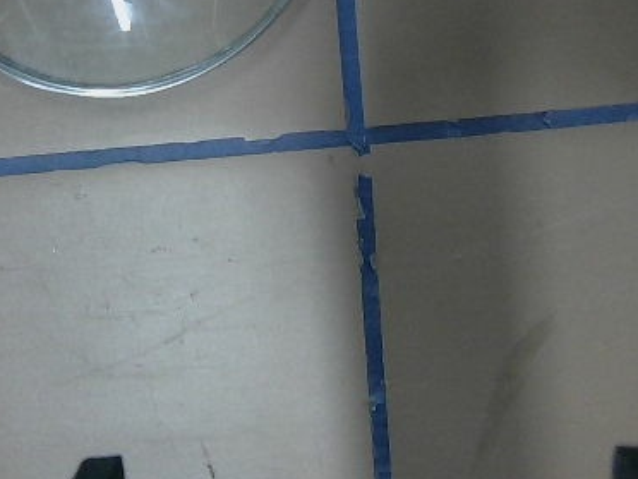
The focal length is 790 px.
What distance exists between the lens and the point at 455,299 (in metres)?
0.46

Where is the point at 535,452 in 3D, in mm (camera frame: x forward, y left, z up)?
(488, -130, -127)

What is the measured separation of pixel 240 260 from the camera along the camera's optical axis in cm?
45.5

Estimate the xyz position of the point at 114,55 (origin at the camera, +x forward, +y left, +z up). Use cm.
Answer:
(42.2, 11.1, 9.9)

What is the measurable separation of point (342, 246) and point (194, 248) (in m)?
0.08

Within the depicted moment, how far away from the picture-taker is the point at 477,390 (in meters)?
0.48

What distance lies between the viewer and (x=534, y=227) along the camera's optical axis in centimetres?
45.3

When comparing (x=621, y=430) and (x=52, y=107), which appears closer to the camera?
(x=52, y=107)

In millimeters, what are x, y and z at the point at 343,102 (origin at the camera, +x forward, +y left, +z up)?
(433, -14, 76)

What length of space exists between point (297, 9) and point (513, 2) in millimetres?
116

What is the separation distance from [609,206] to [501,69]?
0.10 metres

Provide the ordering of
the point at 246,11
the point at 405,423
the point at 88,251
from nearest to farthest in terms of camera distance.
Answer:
the point at 246,11
the point at 88,251
the point at 405,423

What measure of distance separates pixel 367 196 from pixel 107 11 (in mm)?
175

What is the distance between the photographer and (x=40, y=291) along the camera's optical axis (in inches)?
18.03

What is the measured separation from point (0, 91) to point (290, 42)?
16.2 cm

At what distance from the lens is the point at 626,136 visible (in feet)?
1.45

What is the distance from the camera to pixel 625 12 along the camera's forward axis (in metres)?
0.42

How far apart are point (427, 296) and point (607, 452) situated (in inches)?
5.82

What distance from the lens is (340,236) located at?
452 mm

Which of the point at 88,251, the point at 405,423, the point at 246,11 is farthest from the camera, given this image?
the point at 405,423

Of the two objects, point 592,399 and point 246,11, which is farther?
point 592,399

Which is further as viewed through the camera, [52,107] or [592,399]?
[592,399]

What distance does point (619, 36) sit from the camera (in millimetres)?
426
